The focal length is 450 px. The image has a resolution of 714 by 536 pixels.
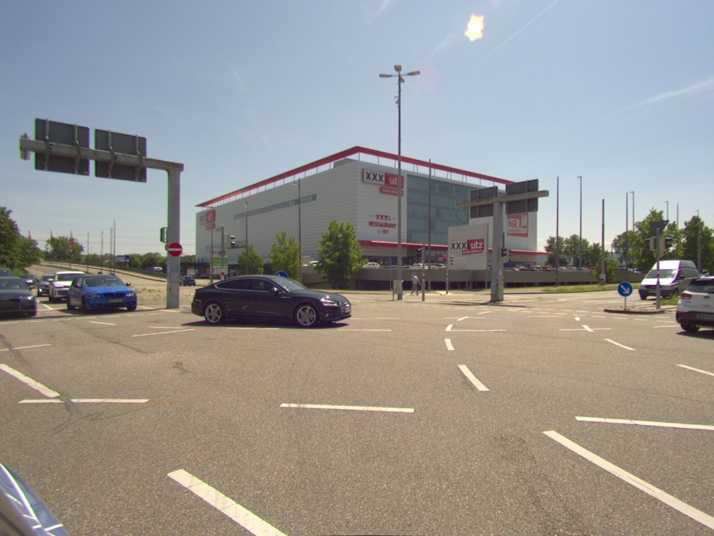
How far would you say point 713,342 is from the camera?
30.6ft

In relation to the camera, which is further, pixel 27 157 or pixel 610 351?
pixel 27 157

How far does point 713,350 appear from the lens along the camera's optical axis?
827 cm

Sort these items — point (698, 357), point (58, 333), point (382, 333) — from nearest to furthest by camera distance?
point (698, 357) → point (382, 333) → point (58, 333)

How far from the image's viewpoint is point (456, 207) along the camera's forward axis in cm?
2825

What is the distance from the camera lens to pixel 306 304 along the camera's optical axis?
1183 cm

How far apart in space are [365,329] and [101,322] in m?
8.36

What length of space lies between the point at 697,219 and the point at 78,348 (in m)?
88.2

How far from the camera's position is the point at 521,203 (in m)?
25.0

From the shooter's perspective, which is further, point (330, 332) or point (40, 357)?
point (330, 332)

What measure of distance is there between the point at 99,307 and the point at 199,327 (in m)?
6.86

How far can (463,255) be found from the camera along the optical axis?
141 feet

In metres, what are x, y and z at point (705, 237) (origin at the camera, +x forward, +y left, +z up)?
(70.15, -56.33, 4.69)

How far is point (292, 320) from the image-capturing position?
11.8 meters

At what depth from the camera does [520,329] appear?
11768 mm

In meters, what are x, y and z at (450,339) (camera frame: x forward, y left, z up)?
(9.80, -2.07, -1.54)

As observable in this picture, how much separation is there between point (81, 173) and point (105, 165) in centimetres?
90

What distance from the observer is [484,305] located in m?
23.5

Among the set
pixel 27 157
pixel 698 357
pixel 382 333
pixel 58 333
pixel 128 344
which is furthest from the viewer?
pixel 27 157

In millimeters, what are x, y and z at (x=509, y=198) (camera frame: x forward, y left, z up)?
(25104, -8720, 3858)

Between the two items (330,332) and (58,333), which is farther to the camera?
(58,333)

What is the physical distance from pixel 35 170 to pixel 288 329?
11.7 meters

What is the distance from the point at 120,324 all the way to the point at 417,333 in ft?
29.3
